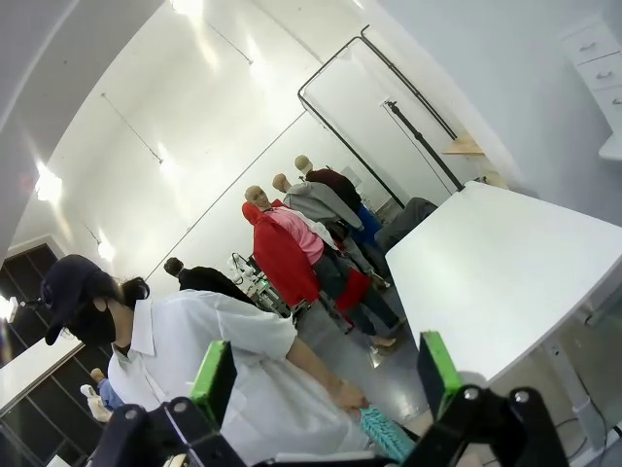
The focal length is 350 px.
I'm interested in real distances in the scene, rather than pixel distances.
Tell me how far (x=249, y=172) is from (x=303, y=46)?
1.964 m

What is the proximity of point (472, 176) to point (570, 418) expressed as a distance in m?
2.611

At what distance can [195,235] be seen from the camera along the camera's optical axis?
513.9cm

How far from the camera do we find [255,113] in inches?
183.85

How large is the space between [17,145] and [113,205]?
2.959 meters

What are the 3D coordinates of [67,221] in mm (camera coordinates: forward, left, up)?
(5413, 4529, 391)

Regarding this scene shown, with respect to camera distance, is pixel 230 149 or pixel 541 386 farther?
pixel 230 149

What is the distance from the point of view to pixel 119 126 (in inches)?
189.05

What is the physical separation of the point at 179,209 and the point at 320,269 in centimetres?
347.1

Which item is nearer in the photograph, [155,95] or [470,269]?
[470,269]

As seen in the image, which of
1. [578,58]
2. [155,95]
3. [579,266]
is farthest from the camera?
[155,95]

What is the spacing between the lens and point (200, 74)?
450.2 centimetres

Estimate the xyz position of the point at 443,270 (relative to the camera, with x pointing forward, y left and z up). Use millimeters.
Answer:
(1139, -453, -98)

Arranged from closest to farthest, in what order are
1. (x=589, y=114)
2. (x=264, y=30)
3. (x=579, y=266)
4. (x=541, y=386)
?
(x=579, y=266), (x=589, y=114), (x=541, y=386), (x=264, y=30)

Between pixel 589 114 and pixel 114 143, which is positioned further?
pixel 114 143

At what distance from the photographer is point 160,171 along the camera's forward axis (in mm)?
4996

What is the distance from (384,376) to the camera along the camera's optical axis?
2.283 m

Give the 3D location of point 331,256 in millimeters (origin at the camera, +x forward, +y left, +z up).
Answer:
(2518, -149, -100)

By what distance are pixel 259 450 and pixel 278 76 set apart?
4704 mm

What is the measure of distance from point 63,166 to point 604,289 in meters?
7.151

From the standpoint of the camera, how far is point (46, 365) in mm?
4894

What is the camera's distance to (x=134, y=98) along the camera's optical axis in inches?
182.97

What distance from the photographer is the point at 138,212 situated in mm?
5228
